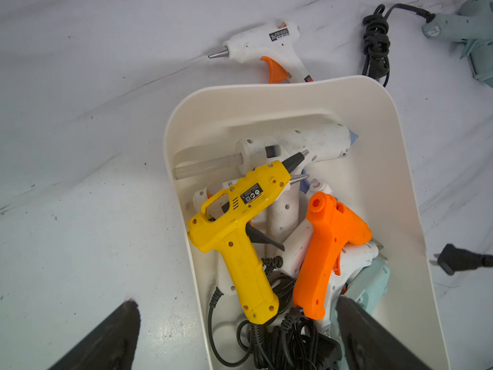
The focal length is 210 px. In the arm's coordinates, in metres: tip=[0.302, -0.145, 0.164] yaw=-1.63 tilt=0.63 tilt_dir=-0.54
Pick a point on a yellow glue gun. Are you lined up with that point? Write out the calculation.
Yellow glue gun: pixel (221, 235)
Where the gripper would land if lowered vertically: (188, 247)
Gap right in the picture ≈ 0.021 m
Gap up in the picture ≈ 0.017 m
Picture right, in the arm's axes = (cos(yaw), sin(yaw)) = (cos(-1.63), sin(-1.63)) = (-0.059, -0.998)
Picture up, in the arm's axes = (-sin(yaw), cos(yaw)) = (0.998, -0.059)
Move = gap right × picture right + gap up × picture up = 0.021 × (-0.059, -0.998) + 0.017 × (0.998, -0.059) = (0.016, -0.022) m
Goal = tip + move = (0.302, -0.145) + (0.016, -0.022) = (0.318, -0.167) m
Distance to move = √(0.016² + (-0.022)²) = 0.027 m
Lined up (within 0.02 m)? 0.027 ≥ 0.02, so no
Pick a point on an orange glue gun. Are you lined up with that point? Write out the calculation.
Orange glue gun: pixel (340, 227)
Where the gripper would land if lowered vertically: (188, 247)
Gap right in the picture ≈ 0.138 m
Gap up in the picture ≈ 0.022 m
Picture right, in the arm's axes = (cos(yaw), sin(yaw)) = (cos(-1.63), sin(-1.63)) = (-0.059, -0.998)
Picture up, in the arm's axes = (-sin(yaw), cos(yaw)) = (0.998, -0.059)
Move = gap right × picture right + gap up × picture up = 0.138 × (-0.059, -0.998) + 0.022 × (0.998, -0.059) = (0.014, -0.139) m
Goal = tip + move = (0.302, -0.145) + (0.014, -0.139) = (0.316, -0.284) m
Distance to move = √(0.014² + (-0.139)²) = 0.140 m
Lined up (within 0.02 m)? 0.140 ≥ 0.02, so no
